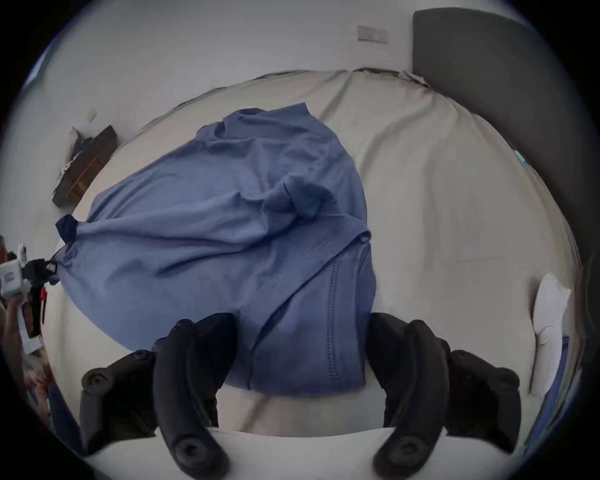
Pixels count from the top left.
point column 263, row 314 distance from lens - 11 cm
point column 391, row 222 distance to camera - 13 cm
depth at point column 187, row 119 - 43 cm
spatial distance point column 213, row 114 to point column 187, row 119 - 17 cm
